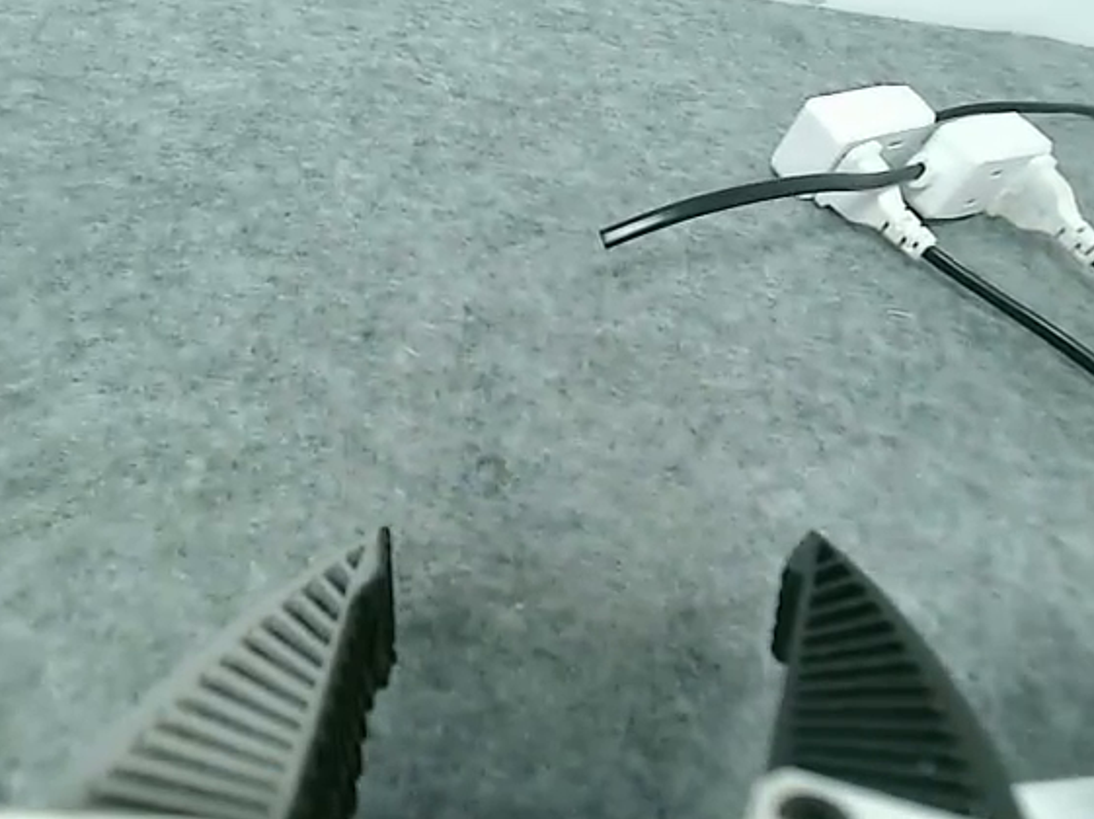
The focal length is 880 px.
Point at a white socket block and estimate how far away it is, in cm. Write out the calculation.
Pixel: (833, 123)
Endpoints: (787, 135), (932, 120)
Size in the image = √((932 − 787)² + (135 − 120)²) = 146 px
True size ≈ 4.8 cm
Depth = focal length × true size / size in the image = 880 × 4.8 / 146 = 28.9 cm
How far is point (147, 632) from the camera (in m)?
0.174
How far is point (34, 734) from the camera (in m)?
0.159
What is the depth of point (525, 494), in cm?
21.0
